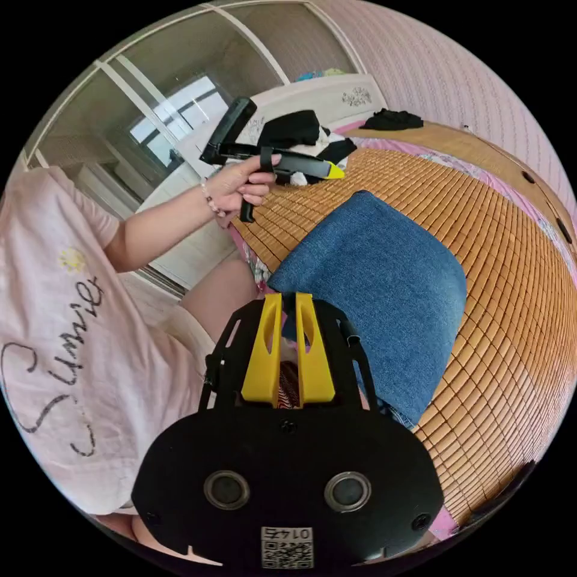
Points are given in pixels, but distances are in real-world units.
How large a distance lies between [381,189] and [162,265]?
159.6 centimetres

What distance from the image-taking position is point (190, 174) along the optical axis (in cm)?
80.5

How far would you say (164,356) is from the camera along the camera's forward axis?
0.215m

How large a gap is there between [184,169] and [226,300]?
1.011 meters

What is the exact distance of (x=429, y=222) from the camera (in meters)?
0.321

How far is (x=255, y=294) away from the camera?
50.4 centimetres

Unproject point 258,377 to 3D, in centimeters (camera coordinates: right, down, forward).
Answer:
(-1.3, 3.4, 6.6)

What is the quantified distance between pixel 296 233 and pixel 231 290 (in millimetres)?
249

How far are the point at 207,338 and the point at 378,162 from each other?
863 millimetres

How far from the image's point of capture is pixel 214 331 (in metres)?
0.364

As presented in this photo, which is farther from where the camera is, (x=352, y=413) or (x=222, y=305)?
(x=222, y=305)

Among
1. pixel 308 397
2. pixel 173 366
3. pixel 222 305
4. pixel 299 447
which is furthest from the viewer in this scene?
pixel 222 305

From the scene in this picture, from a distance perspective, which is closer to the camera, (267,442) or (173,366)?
(267,442)

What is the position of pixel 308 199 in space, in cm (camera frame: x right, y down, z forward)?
(6.9, -34.2, 54.4)

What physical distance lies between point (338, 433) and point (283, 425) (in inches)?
0.69

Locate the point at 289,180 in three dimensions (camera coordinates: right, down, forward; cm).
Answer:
(0.1, -44.1, 56.3)

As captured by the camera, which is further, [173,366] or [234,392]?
[173,366]

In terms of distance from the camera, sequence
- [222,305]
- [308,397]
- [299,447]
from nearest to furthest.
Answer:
[299,447] < [308,397] < [222,305]

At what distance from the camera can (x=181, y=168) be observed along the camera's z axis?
0.754 meters

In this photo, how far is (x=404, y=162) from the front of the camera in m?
0.459

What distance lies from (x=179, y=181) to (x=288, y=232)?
0.936m

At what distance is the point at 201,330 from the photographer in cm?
34.2

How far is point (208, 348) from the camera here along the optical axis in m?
0.336
